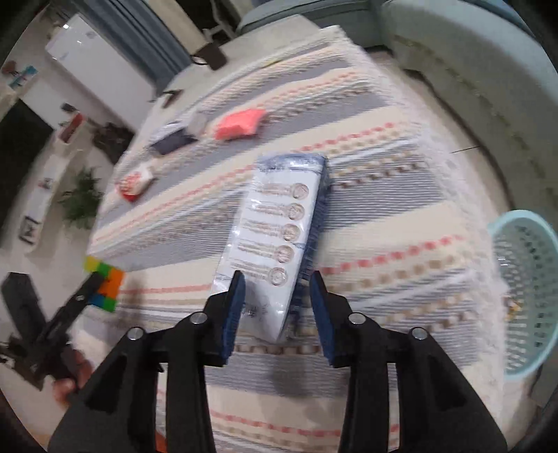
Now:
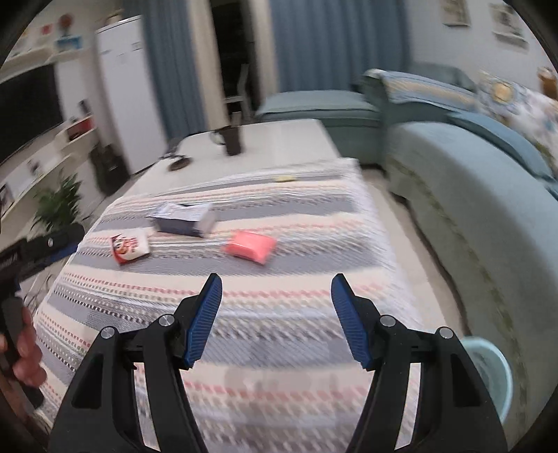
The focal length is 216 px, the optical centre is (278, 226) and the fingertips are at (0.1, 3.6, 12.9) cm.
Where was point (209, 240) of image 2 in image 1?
[204, 139]
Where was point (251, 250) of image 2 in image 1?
[240, 126]
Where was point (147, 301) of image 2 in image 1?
[156, 221]
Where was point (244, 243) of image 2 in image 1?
[234, 122]
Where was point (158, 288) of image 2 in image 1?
[165, 203]
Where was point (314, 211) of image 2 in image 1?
[305, 76]
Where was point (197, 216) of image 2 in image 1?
[187, 122]
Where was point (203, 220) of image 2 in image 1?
[193, 123]
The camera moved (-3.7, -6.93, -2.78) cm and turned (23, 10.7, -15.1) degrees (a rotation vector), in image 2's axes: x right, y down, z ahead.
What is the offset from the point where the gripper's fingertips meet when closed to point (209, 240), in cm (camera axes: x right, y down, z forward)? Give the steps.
Match in image 1: (204, 139)
Lens distortion: too large to triangulate
Depth ~ 34.7 cm
Right of the camera ~ -11.5 cm
Down from the camera ~ 2.4 cm
Offset = (right, down, depth) - fingertips = (-11.5, 2.4, 34.7) - (0.1, 3.6, 12.9) = (-11.6, -1.2, 21.8) cm
Is that point where the fingertips would close? no
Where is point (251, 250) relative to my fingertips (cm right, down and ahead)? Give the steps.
Match in image 1: (240, 126)
Lens distortion: too large to triangulate
Depth ~ 29.1 cm
Right of the camera ~ -3.7 cm
Down from the camera ~ 3.4 cm
Offset = (right, down, depth) - fingertips = (-3.7, 3.4, 29.1) - (0.1, 3.6, 12.9) = (-3.8, -0.2, 16.2) cm
Is that point where the fingertips would close? no
